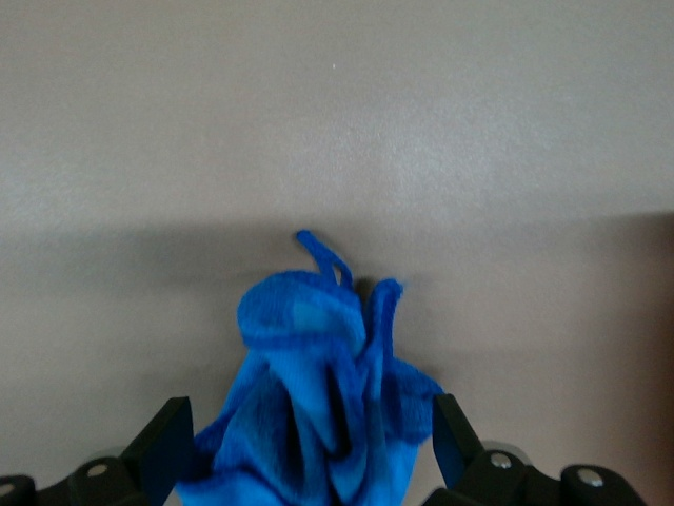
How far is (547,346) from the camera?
7.16 inches

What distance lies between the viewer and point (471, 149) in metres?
0.171

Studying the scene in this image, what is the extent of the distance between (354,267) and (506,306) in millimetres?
69

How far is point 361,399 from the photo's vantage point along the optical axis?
0.486 feet

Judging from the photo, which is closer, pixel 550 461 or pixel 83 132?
pixel 83 132

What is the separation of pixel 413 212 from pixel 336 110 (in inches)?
2.09

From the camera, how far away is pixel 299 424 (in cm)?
14.4

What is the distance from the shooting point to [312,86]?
0.546ft

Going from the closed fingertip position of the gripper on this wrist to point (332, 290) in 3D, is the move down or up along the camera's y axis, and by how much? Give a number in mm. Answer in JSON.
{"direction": "up", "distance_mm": 46}

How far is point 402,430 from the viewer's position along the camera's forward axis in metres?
0.154

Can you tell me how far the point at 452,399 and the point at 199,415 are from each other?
113mm

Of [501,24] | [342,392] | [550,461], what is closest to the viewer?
[342,392]

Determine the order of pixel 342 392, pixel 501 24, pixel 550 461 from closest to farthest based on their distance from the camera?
pixel 342 392 < pixel 501 24 < pixel 550 461

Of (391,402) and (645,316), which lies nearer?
(391,402)

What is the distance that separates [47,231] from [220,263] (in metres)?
0.074

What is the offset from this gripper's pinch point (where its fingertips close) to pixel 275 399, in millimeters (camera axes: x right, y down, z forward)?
(-13, -7, -15)

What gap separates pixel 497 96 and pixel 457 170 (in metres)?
0.034

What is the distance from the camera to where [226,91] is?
16.6cm

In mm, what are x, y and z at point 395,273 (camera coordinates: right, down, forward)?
(24, 8, 177)

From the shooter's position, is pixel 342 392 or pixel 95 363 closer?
pixel 342 392

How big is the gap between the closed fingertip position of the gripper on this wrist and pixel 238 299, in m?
0.054

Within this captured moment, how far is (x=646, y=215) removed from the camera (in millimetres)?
175

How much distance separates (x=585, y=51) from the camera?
16.6 centimetres

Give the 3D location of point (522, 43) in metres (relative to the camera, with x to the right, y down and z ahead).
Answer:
(0.075, -0.086, 0.166)

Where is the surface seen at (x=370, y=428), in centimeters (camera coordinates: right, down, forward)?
(1.1, 6.3, 14.6)

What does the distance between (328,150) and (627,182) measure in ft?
0.423

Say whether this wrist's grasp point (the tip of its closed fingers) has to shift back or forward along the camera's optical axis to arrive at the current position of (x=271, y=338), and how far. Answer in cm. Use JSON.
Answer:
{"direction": "back", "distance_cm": 2.0}
